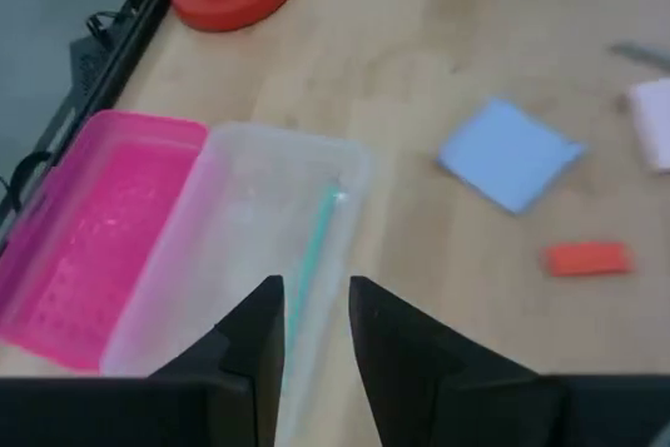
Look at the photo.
Tell me the distance from the camera to the teal pen located at (308, 252). I need it in metres. Number only.
Answer:
0.306
